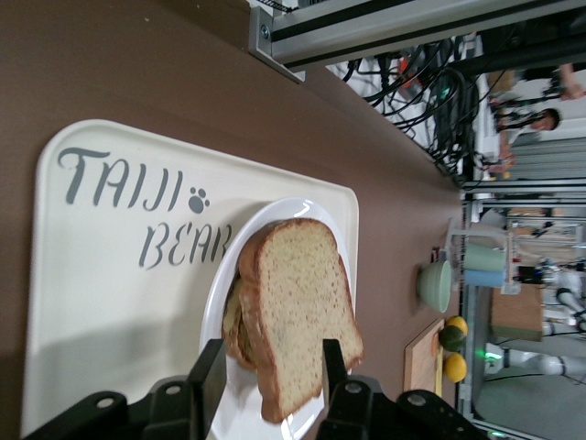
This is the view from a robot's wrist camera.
Can you estimate how far point (75, 309) is from point (134, 79) (cm)? 13.9 centimeters
distance from camera to point (122, 126) (cm)? 20.8 centimeters
What is the direct line distance between point (122, 126) and point (403, 231) (cm)? 59.2 centimeters
I'd like to know the distance between point (464, 208) and point (27, 199). Answer in cm. 146.5 centimeters
Which of the two, point (464, 208) or point (403, 231), is further from the camera? Point (464, 208)
For my depth test, please say which of point (68, 195) and point (134, 79) is the farther object. Point (134, 79)
Could you estimate how far point (75, 309) is from the camera (cm)? 19.1 centimeters
